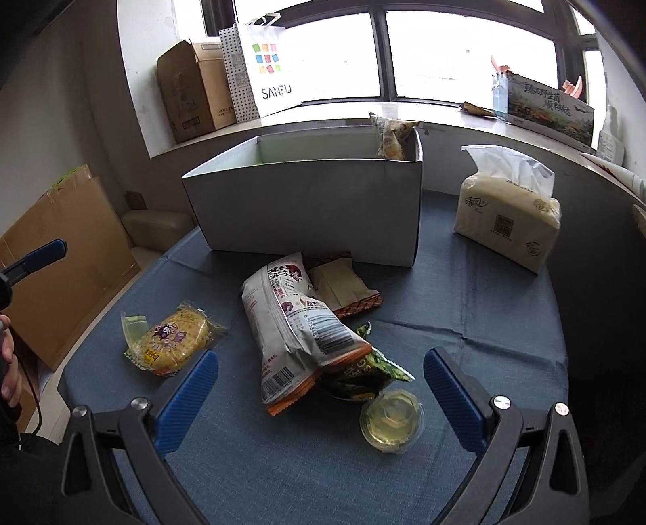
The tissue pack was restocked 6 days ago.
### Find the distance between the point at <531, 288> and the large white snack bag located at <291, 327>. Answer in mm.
About 266 mm.

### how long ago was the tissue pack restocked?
6 days ago

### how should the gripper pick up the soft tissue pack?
Grip it gently by the sides of the pack so it doesn't get crushed and the loose tissue on top isn't pulled out.

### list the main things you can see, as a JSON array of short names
["white open box", "tissue pack", "snack packets", "yellow wrapped snack", "small clear cup", "cardboard boxes", "white paper bag", "blue tablecloth", "window", "gripper arms"]

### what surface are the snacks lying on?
They're on a table covered with a dark blue cloth.

